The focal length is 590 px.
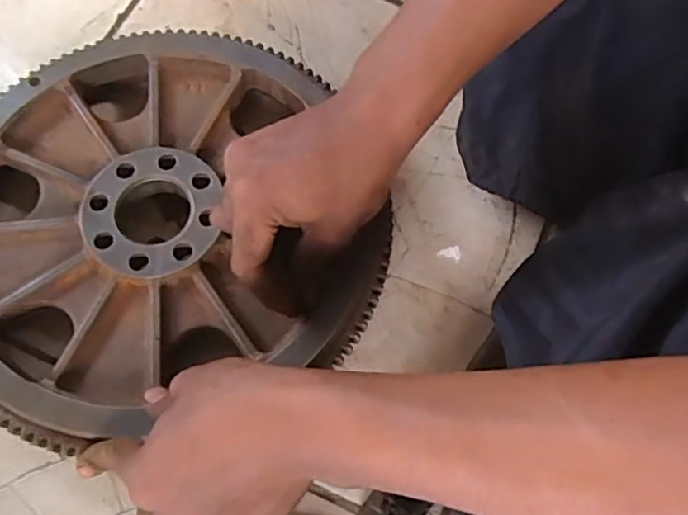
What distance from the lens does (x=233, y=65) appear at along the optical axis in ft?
1.496

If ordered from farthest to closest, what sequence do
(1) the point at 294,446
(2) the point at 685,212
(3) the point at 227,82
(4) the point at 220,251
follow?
(3) the point at 227,82 → (4) the point at 220,251 → (2) the point at 685,212 → (1) the point at 294,446

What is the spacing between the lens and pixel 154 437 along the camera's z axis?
0.914 feet

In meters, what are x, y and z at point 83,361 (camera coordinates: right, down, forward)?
(-0.165, 0.066, 0.371)

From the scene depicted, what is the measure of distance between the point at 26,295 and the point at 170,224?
0.371 ft

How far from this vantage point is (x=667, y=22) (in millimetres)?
355

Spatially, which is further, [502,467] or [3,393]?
[3,393]

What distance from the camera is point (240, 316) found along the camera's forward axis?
0.397 metres

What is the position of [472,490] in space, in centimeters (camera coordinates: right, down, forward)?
(4.9, 8.8, 22.3)

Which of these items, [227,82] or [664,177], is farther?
[227,82]

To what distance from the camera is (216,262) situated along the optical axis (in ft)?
1.333

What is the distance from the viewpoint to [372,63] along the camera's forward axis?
0.332 metres

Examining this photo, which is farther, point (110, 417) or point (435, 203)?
point (435, 203)

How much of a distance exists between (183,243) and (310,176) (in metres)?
0.126

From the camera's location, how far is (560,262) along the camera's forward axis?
0.363 meters

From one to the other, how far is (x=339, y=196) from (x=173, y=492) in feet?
0.562

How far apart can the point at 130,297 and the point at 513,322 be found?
0.246 metres

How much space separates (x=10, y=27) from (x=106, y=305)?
291 millimetres

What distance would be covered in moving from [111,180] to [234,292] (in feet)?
0.392

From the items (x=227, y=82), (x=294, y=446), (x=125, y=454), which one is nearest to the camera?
(x=294, y=446)

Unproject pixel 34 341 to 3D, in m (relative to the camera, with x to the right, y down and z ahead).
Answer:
(-0.219, 0.059, 0.415)

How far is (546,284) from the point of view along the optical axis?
36.1 cm

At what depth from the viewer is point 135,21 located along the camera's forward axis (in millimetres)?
527
